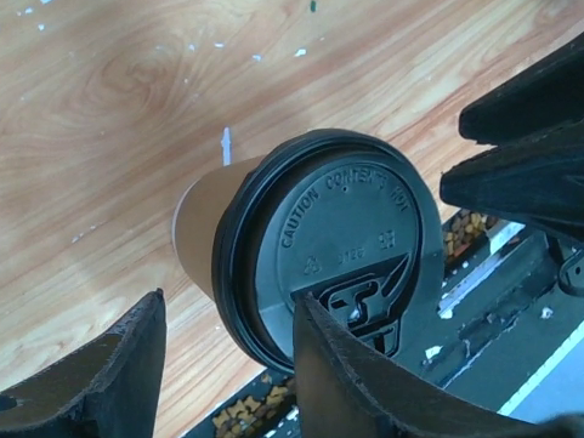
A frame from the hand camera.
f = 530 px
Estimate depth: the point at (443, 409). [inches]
3.0 in

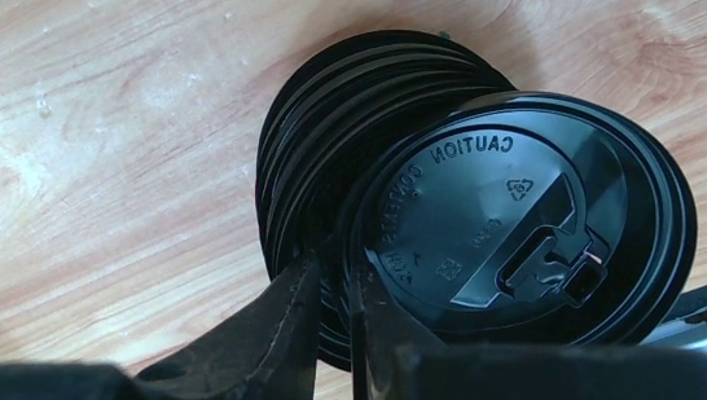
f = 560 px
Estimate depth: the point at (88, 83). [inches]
7.9 in

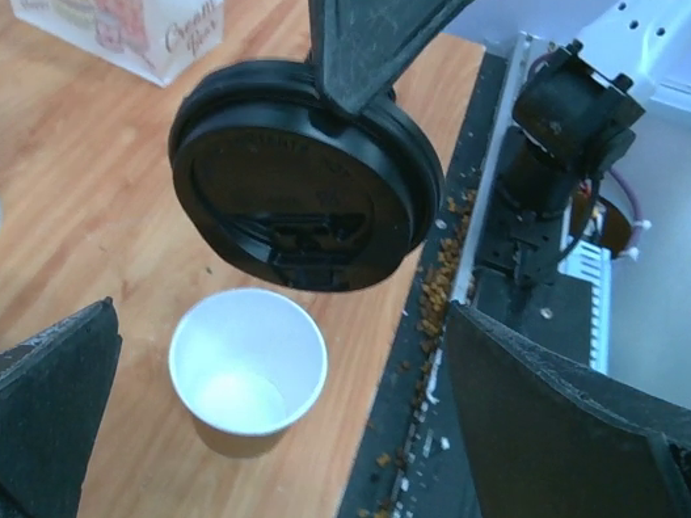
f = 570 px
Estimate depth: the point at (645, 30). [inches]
16.6 in

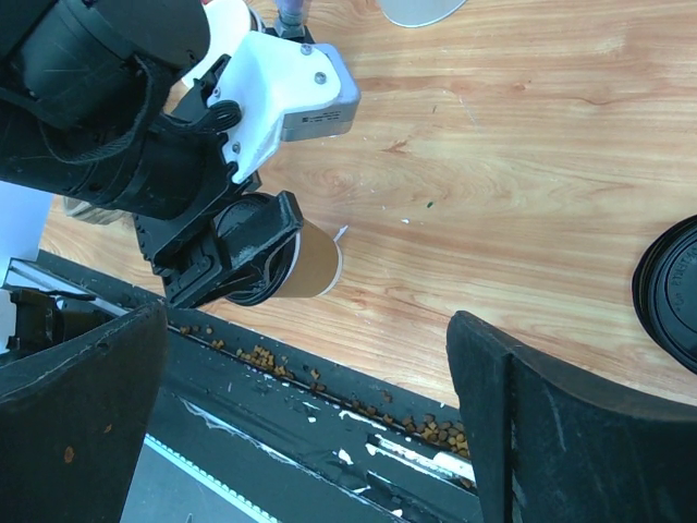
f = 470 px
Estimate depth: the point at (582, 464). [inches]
2.8 in

